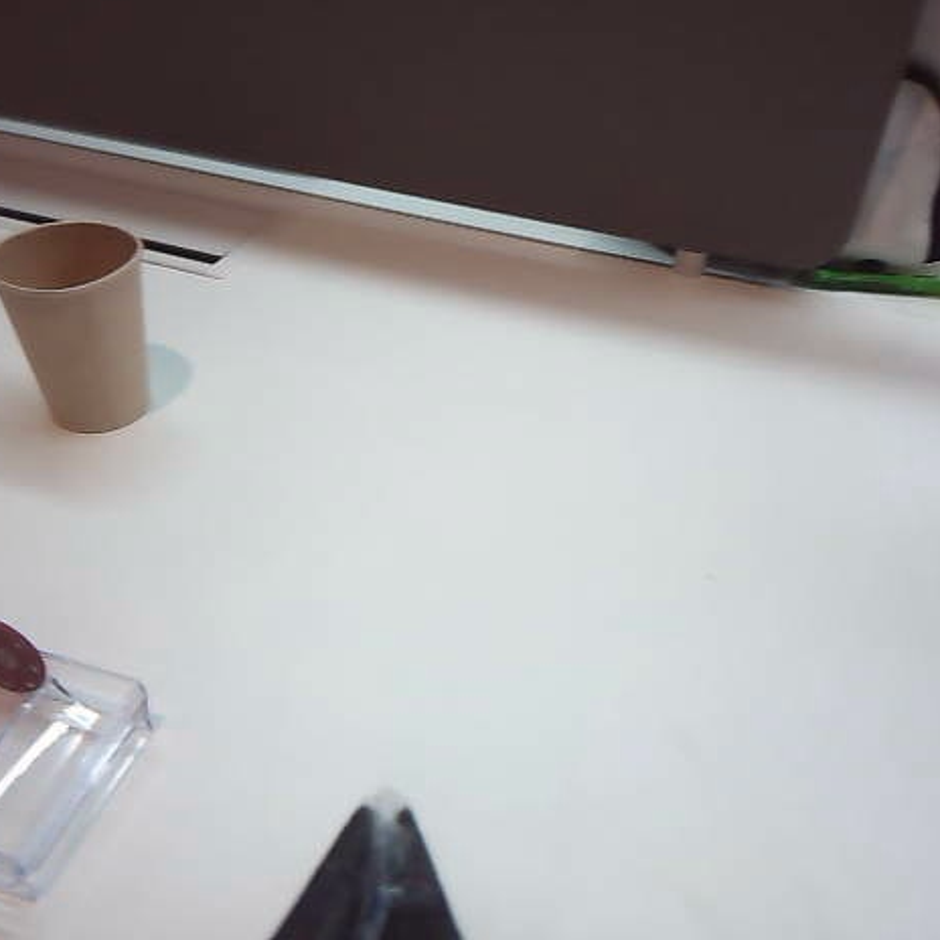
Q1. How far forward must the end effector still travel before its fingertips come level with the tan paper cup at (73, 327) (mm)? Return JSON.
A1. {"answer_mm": 357}

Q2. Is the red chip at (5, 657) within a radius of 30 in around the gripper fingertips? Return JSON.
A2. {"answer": true}

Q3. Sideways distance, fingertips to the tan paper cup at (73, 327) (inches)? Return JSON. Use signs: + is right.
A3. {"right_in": -7.7}

